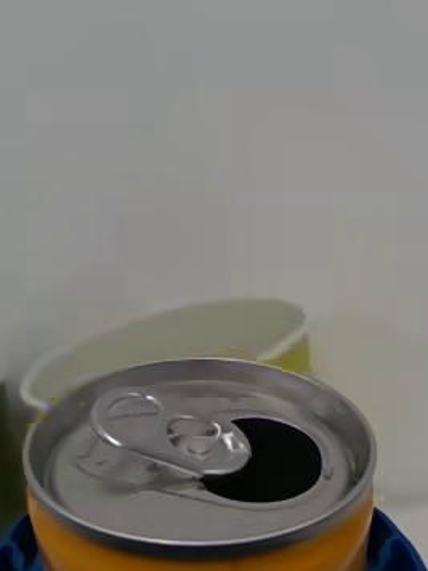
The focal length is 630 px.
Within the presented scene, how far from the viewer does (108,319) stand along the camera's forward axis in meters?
0.540

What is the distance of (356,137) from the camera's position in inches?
19.31

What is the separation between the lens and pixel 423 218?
1.656 ft

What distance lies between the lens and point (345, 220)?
0.509 meters

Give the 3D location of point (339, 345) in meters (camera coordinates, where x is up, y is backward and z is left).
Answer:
(-0.052, -0.540, -0.107)

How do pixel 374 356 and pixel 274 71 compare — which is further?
pixel 374 356

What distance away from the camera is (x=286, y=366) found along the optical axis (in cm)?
37.8

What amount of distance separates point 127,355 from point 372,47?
30.3cm

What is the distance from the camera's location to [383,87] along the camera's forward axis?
480 millimetres

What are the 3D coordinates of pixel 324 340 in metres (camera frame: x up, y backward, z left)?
(-0.047, -0.539, -0.094)

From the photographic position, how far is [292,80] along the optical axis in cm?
48.3

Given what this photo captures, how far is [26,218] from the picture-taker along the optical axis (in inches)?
20.43

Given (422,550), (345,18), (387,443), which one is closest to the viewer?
(345,18)

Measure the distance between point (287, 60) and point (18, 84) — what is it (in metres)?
0.211

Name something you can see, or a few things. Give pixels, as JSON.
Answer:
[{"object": "can", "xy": [204, 568]}]

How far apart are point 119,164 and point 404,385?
30.6 centimetres

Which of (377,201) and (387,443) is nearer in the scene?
(377,201)

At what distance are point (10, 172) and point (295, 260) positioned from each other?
24.4 cm
